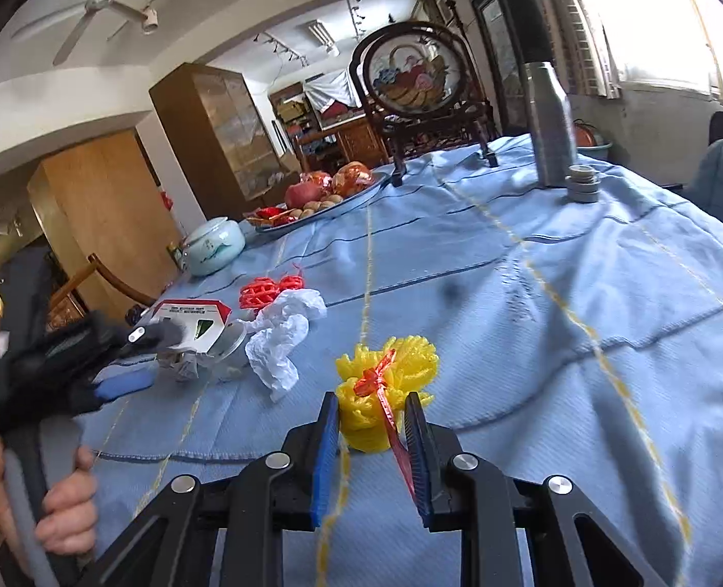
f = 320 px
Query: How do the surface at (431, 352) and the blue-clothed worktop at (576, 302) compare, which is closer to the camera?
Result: Closer: the surface at (431, 352)
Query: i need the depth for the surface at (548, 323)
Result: Maybe 0.186m.
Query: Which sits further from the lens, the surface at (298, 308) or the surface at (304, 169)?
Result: That would be the surface at (304, 169).
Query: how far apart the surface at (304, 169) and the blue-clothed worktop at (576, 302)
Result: Close to 1.326m.
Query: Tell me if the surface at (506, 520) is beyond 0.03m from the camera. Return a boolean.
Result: True
